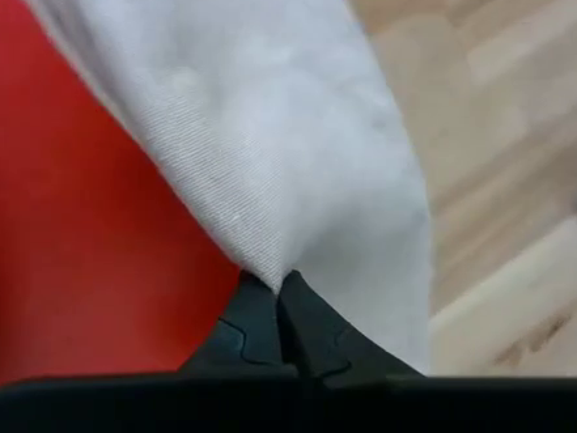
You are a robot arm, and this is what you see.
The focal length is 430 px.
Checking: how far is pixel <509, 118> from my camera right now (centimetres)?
21.6 cm
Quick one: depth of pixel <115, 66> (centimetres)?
11.6 cm
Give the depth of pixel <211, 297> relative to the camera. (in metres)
0.182 m
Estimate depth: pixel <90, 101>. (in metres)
0.155 m
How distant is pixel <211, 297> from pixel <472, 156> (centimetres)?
14.1 cm
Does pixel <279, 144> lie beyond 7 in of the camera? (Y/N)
N
